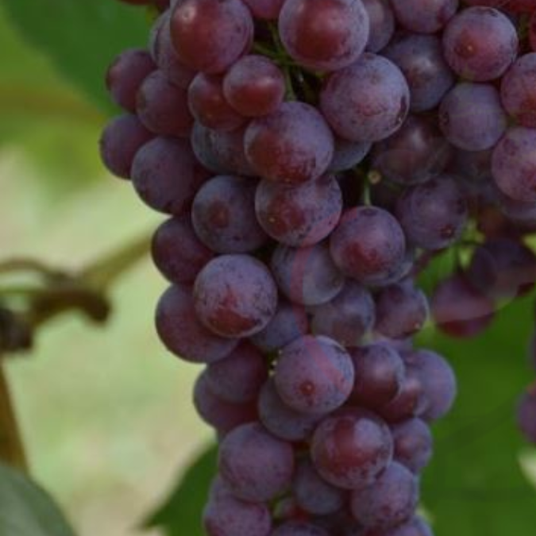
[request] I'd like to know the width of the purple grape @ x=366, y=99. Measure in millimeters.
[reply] 16 mm
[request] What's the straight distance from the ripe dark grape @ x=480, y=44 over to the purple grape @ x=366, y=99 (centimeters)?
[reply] 2.5 cm
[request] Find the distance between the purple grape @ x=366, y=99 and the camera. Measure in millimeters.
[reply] 479 mm
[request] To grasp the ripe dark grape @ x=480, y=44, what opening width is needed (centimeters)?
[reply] 1.4 cm
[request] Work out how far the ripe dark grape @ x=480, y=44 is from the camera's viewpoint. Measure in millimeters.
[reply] 486 mm
